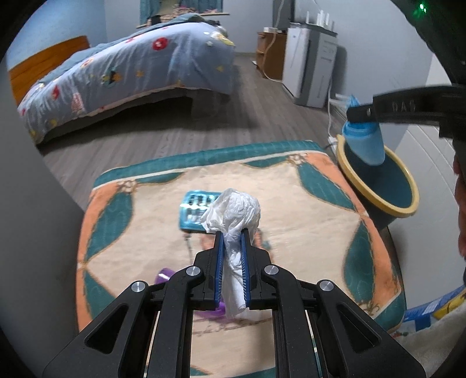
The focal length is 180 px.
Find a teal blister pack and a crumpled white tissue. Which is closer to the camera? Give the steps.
Teal blister pack: at (193, 211), depth ≈ 25.9 cm
Crumpled white tissue: at (234, 211), depth ≈ 11.8 cm
Compare the depths: 11.8 < 25.9
Closer to the camera: crumpled white tissue
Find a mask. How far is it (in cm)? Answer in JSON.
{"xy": [365, 142], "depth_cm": 13.3}
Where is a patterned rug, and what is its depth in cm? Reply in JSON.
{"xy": [306, 209], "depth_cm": 26.8}
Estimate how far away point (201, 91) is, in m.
0.762
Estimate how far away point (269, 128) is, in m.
0.846
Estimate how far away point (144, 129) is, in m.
0.844
